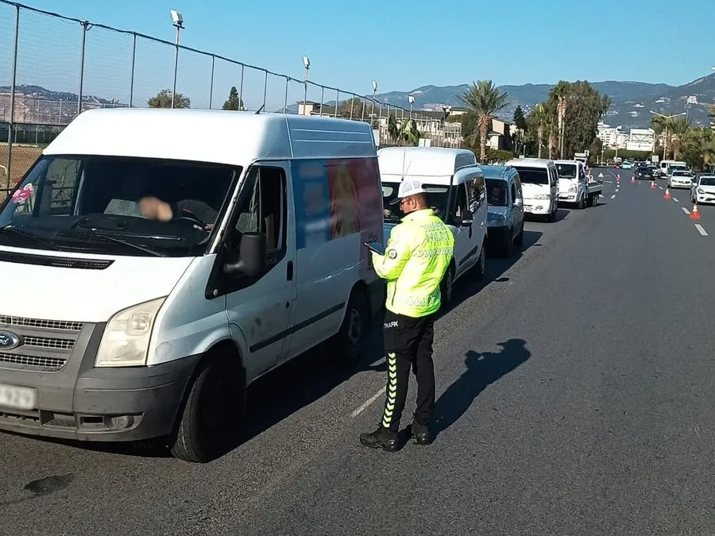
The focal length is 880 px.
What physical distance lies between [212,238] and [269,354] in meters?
1.05

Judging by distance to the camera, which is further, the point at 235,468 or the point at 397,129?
the point at 397,129

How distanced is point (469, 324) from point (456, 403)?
3416 millimetres

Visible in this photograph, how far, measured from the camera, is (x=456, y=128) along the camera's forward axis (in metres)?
59.6

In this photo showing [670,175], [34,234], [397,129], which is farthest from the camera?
[670,175]

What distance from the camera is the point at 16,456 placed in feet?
17.6

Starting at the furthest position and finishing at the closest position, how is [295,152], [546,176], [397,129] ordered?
[397,129], [546,176], [295,152]

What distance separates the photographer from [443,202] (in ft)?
41.3

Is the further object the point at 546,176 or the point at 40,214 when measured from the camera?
the point at 546,176

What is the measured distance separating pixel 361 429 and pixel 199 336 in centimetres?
163

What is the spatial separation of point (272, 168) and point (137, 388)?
2125mm

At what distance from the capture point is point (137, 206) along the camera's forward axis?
19.4 feet

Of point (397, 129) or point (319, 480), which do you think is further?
point (397, 129)

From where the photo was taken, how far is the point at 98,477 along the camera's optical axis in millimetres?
5116

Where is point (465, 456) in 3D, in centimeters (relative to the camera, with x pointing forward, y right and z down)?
(579, 71, 124)

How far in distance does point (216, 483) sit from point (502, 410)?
2629mm

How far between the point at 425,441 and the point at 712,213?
107 ft

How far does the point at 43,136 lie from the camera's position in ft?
61.6

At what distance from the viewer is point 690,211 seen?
35.4 m

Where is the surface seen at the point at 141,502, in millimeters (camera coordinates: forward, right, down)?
(4785, -1176, 1273)

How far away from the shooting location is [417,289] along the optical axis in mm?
5826

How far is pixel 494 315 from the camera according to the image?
11.0m

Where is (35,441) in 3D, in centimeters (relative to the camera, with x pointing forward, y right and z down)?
(566, -207, 111)
